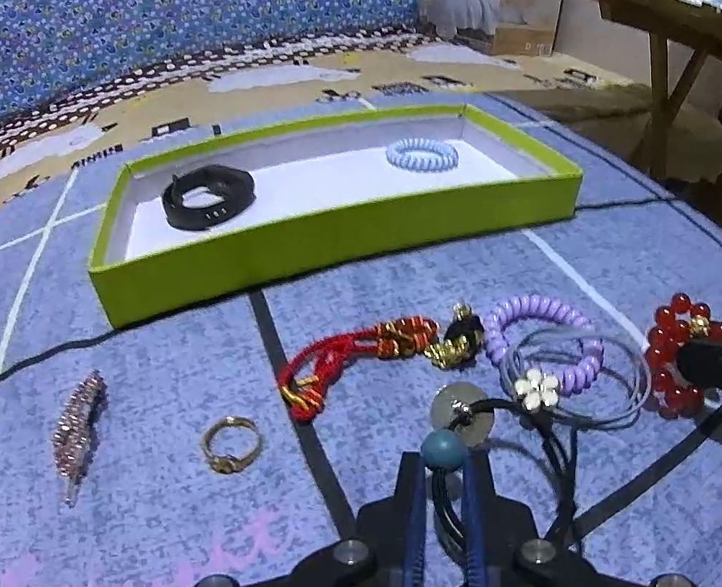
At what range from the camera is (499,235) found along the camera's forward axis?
9.59 inches

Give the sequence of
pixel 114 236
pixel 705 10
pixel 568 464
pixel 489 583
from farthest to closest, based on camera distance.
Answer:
pixel 705 10
pixel 114 236
pixel 568 464
pixel 489 583

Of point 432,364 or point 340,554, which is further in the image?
point 432,364

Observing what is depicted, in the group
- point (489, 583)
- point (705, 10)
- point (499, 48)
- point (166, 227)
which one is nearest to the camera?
point (489, 583)

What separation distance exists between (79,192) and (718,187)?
1394mm

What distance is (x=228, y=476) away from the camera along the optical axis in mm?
136

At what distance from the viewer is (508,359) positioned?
0.16 m

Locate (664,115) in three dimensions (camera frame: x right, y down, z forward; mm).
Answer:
(580, -384, 690)

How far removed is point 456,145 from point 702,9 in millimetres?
329

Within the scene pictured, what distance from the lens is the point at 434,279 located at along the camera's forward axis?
0.21 meters

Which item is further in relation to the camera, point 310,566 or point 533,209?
point 533,209

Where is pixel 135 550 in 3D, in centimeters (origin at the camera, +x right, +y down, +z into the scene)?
(-7.8, 7.9, 11.5)

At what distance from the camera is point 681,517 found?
108 mm

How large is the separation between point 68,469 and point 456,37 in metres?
1.50

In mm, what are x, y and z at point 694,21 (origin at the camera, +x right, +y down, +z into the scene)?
(399, -379, 376)

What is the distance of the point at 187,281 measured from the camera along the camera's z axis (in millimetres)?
196

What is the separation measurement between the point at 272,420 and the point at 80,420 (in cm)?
8.6

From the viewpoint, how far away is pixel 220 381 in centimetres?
17.0

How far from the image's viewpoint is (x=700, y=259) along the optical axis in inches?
9.11

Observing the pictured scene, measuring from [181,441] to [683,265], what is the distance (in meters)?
0.29

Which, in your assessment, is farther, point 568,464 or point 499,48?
point 499,48

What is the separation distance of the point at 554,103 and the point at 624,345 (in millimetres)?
682

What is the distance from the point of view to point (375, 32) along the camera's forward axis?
1.36m
